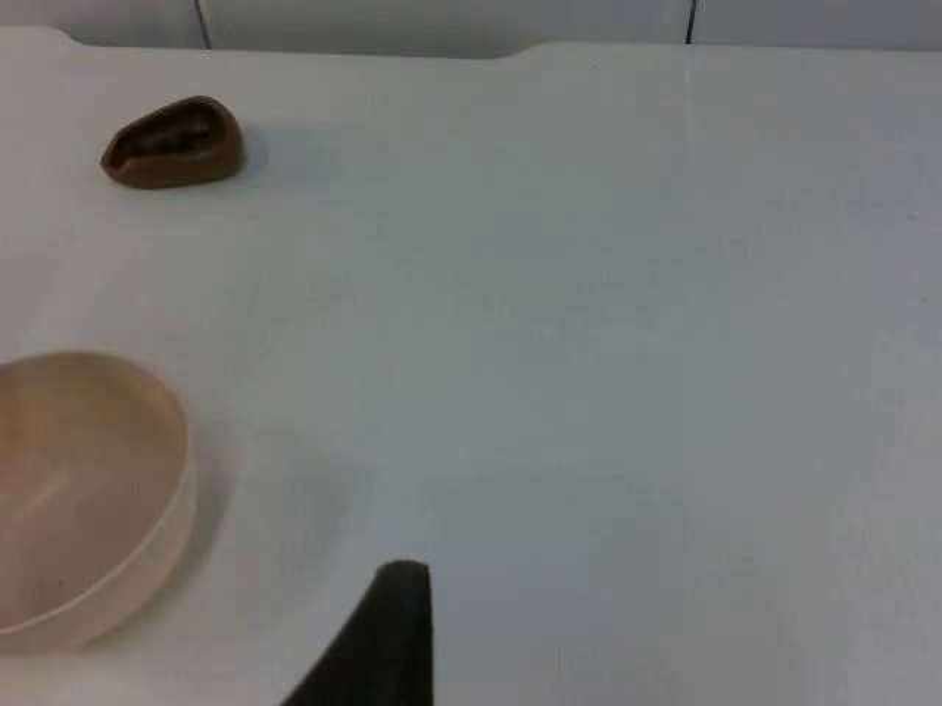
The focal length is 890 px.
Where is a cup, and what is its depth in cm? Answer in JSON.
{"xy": [172, 143], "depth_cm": 61.2}
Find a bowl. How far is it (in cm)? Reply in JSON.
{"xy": [83, 493], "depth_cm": 45.9}
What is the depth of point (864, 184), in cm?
60.1
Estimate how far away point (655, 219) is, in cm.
58.7
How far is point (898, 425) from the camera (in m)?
0.471
